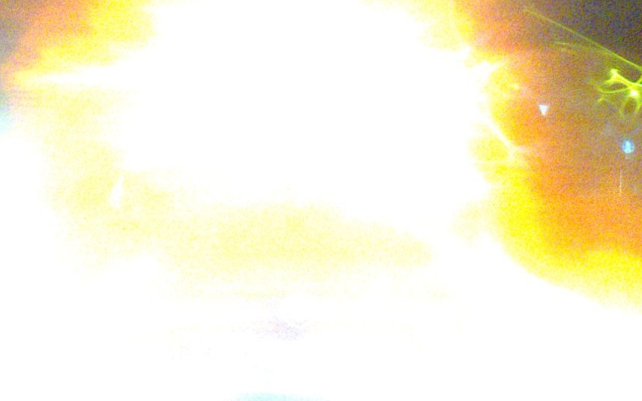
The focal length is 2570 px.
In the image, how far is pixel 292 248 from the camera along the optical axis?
6.43 meters

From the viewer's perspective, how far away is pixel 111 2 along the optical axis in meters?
6.40

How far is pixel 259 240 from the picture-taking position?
645cm

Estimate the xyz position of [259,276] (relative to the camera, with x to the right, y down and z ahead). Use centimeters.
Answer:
(-16, 19, 643)

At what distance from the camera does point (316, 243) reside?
641 cm

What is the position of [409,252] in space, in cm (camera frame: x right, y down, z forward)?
(22, 13, 640)

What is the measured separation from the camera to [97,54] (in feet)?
21.3

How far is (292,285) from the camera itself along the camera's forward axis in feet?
21.1

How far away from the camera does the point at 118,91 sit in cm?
660

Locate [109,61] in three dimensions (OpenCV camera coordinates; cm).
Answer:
(-54, -35, 658)

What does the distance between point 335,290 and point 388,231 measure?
197mm

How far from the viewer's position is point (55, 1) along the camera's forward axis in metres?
6.33

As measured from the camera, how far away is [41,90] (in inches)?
256
